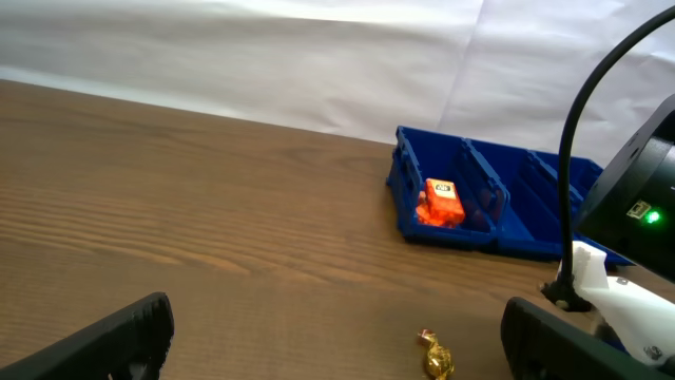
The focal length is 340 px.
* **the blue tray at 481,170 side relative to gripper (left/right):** Right.
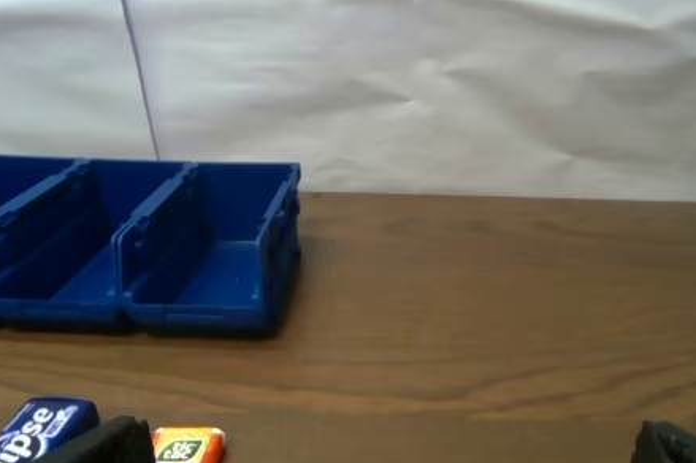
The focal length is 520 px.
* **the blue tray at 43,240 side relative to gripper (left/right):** Left.
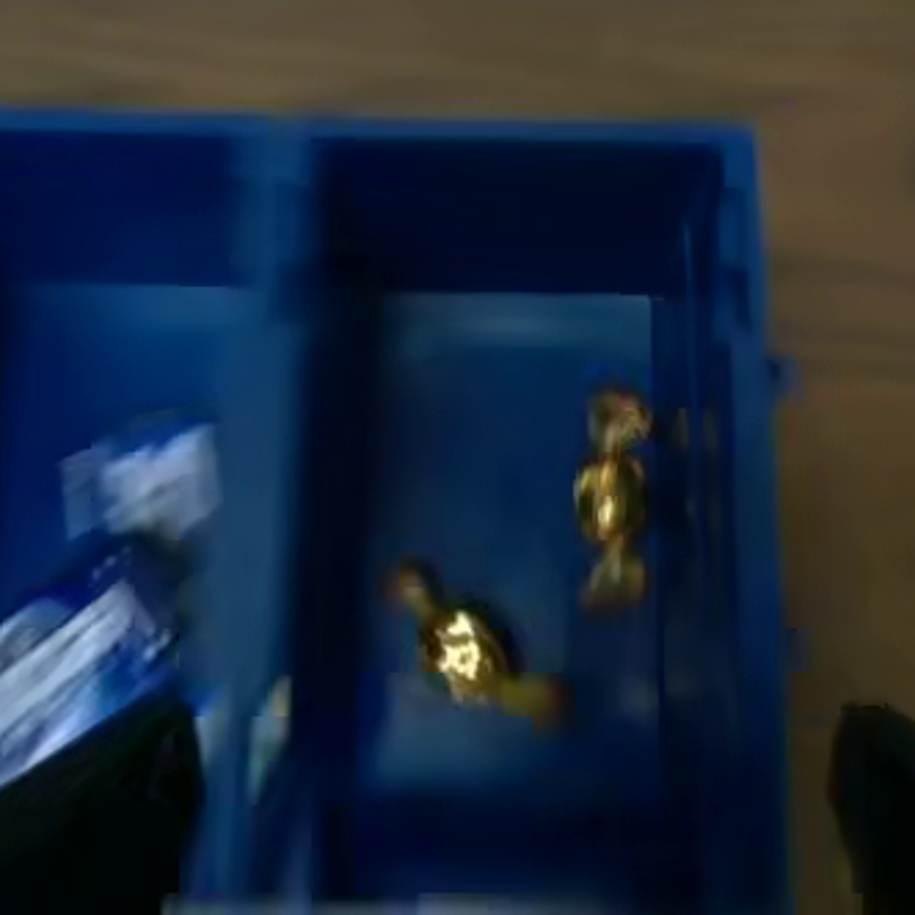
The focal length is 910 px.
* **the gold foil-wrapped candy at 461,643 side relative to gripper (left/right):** Left.
